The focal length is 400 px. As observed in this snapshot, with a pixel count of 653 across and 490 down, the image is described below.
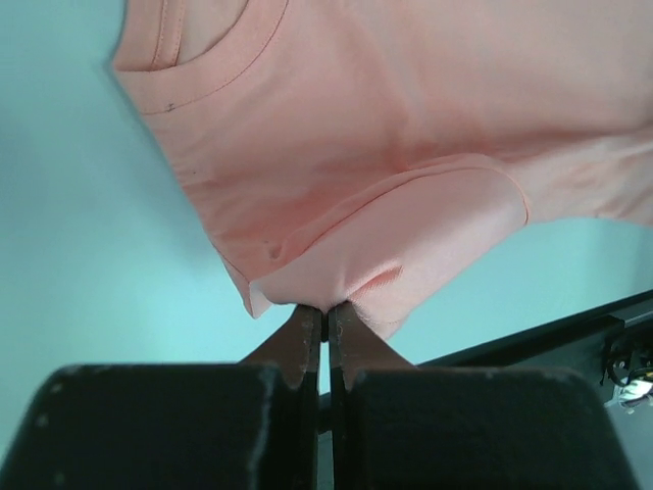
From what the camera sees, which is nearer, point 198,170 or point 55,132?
point 55,132

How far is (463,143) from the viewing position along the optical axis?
298mm

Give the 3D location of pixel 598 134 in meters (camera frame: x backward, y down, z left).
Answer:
(-0.348, -0.096, -0.241)

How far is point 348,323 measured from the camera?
0.10 metres

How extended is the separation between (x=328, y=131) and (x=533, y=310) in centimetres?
29.1

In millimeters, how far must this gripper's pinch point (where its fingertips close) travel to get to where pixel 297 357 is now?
68

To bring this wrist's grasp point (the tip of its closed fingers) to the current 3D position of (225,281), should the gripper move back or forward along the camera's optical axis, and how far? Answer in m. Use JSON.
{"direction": "forward", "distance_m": 0.111}

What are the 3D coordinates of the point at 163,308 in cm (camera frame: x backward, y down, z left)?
(-24.9, 4.1, 10.3)

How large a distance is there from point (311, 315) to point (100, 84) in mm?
178

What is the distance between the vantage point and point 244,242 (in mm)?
241

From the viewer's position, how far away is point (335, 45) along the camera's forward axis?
24.3cm

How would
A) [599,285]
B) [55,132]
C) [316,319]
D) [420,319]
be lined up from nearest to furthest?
[316,319]
[55,132]
[420,319]
[599,285]

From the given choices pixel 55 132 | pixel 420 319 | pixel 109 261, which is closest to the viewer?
pixel 55 132

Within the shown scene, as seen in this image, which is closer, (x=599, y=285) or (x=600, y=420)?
(x=600, y=420)

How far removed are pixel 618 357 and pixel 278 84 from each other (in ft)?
1.66

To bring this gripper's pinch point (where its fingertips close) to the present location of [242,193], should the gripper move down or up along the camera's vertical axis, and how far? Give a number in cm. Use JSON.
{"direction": "up", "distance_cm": 4.9}

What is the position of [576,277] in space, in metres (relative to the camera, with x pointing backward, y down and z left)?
(-0.416, 0.036, -0.266)

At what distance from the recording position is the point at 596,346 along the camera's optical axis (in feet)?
1.52

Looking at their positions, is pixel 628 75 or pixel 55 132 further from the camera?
pixel 628 75

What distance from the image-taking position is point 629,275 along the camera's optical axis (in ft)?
1.49

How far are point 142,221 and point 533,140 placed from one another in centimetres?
29.9

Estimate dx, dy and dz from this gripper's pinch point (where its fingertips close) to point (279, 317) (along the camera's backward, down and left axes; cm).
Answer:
(-13.4, 3.5, 3.2)

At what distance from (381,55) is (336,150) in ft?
0.22

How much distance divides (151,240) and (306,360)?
18.7 centimetres

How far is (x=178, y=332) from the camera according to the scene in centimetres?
25.7

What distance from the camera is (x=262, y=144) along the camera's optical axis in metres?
0.25

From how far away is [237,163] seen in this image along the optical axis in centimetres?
24.7
